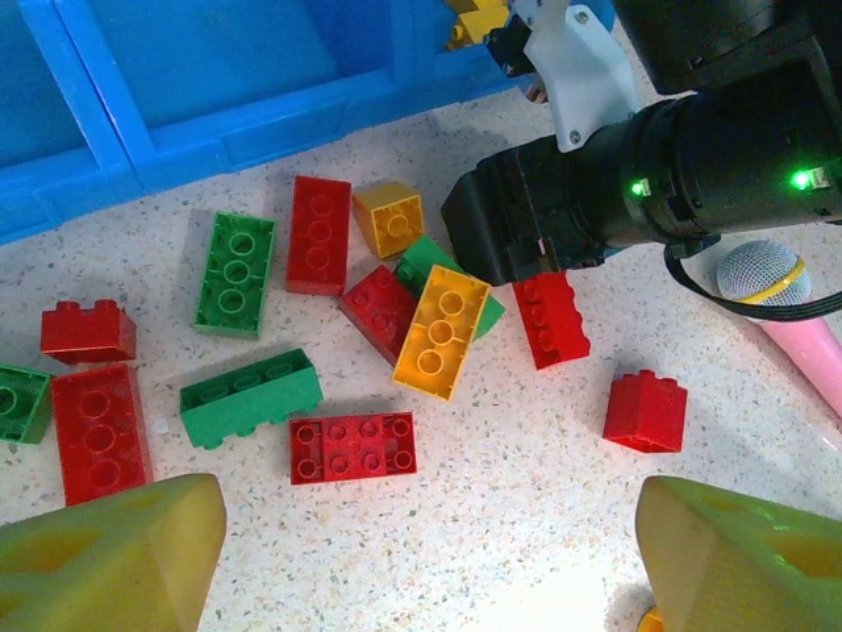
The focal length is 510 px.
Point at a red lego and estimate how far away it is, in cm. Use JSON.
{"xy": [103, 453], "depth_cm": 23.0}
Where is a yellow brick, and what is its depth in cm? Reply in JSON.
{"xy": [451, 303], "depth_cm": 26.6}
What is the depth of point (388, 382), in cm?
29.2
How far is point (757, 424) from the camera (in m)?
0.348
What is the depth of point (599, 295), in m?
0.344
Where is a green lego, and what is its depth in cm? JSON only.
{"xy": [226, 404], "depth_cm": 23.6}
